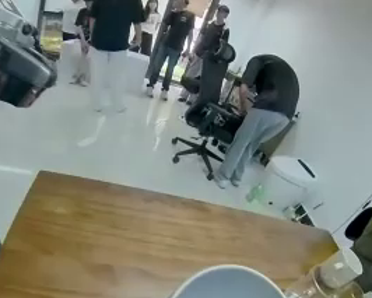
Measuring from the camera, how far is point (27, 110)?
2052mm

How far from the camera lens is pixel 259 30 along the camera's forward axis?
424.9cm

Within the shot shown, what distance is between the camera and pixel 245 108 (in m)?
1.906

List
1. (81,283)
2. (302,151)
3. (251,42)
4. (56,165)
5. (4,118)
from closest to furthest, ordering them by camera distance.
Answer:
(81,283)
(56,165)
(4,118)
(302,151)
(251,42)

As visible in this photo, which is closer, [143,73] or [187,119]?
[187,119]

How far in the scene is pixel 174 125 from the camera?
2.926 m

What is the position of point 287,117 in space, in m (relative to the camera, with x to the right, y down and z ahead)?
(0.828, -0.289, 1.750)

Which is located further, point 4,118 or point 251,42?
point 251,42

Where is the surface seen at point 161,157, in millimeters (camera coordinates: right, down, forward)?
(-243, 79, 2136)

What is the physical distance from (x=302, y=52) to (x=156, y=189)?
2.920m

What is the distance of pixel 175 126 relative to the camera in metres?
2.919

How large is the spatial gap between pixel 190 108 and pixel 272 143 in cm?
155.9

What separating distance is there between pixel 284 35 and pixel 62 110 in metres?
3.545

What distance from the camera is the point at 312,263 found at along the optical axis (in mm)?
517

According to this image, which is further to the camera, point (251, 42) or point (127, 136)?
point (251, 42)

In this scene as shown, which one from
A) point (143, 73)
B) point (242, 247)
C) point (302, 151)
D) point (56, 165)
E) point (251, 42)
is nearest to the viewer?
point (242, 247)

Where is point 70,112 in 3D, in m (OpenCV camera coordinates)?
(-1.305, -0.480, 2.296)

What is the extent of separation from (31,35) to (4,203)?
51.35 inches

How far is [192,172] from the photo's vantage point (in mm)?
2102

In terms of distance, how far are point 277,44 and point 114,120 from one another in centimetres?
302.0

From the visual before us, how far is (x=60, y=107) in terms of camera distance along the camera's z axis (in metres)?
2.338

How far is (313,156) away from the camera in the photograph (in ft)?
7.771

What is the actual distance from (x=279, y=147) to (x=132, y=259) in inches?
117.59
